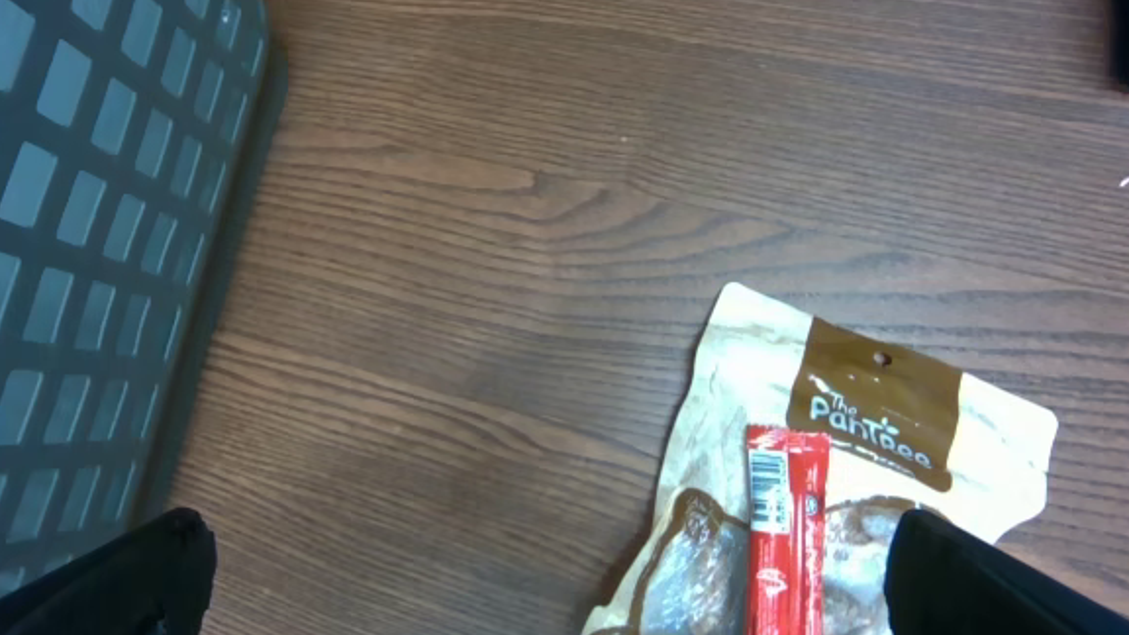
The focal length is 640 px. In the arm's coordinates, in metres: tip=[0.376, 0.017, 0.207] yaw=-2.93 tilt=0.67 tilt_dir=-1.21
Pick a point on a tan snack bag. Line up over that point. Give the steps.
Tan snack bag: pixel (941, 443)
Spot straight below the gripper: (593, 485)
Offset right in the picture ~ 0.150 m
Offset up in the picture ~ 0.020 m
Picture right, in the arm's axes = (cos(yaw), sin(yaw)) = (cos(-2.93), sin(-2.93)) = (-0.978, -0.210)
Picture up, in the arm's axes = (-sin(yaw), cos(yaw)) = (0.210, -0.978)
Move = offset right * picture right + offset up * picture up = 0.150 * (-0.978, -0.210) + 0.020 * (0.210, -0.978) = (-0.142, -0.051) m
Target = tip + move = (0.376, 0.017) + (-0.142, -0.051) = (0.234, -0.034) m
Distance to move = sqrt((-0.142)**2 + (-0.051)**2) = 0.151 m
Lined up before the move (within 0.02 m)? 0.151 >= 0.02, so no
